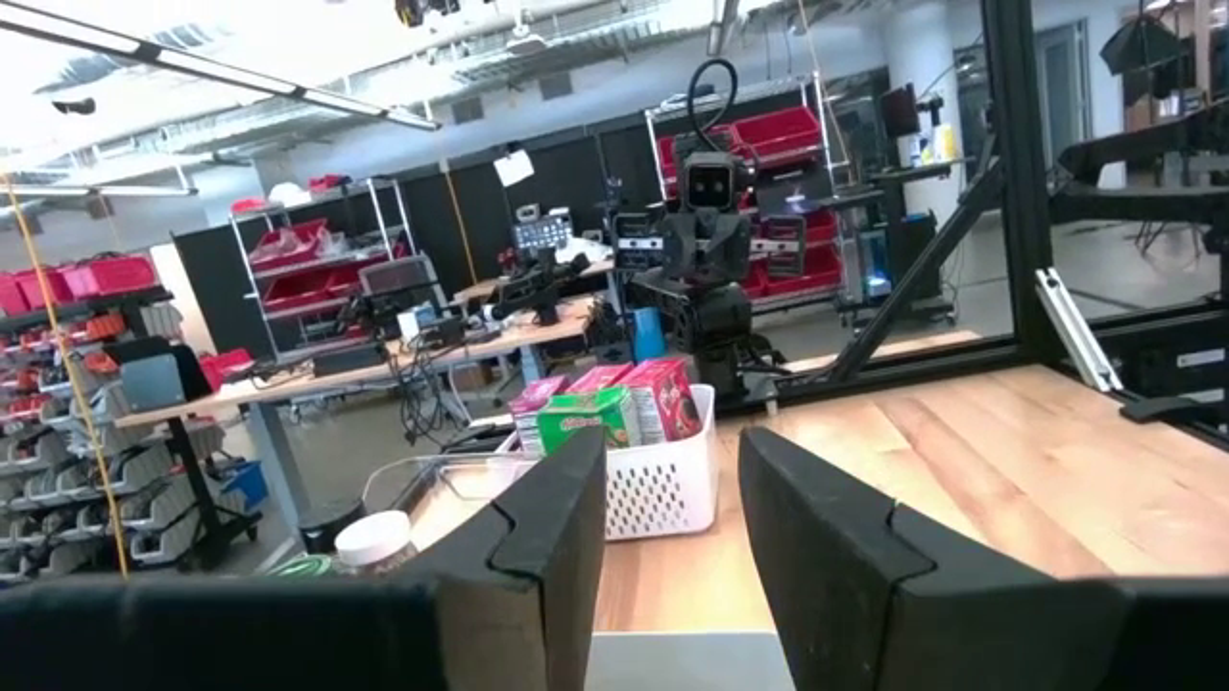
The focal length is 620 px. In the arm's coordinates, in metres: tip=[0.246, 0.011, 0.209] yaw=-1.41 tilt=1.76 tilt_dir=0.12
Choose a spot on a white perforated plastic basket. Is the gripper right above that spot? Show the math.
White perforated plastic basket: pixel (665, 498)
Where the gripper would land: below the image
Error right in the image ≈ -0.005 m
Error up in the image ≈ 0.376 m
Image right, in the arm's axes = (cos(yaw), sin(yaw)) = (cos(-1.41), sin(-1.41)) = (0.160, -0.987)
Image up, in the arm's axes = (-sin(yaw), cos(yaw)) = (0.987, 0.160)
Move = error right × image right + error up × image up = -0.005 × (0.160, -0.987) + 0.376 × (0.987, 0.160) = (0.370, 0.065) m
New position = tip + move = (0.246, 0.011) + (0.370, 0.065) = (0.616, 0.076) m
Distance to move = √(0.370² + 0.065²) = 0.376 m
Lined up (within 0.02 m)? 0.376 ≥ 0.02, so no
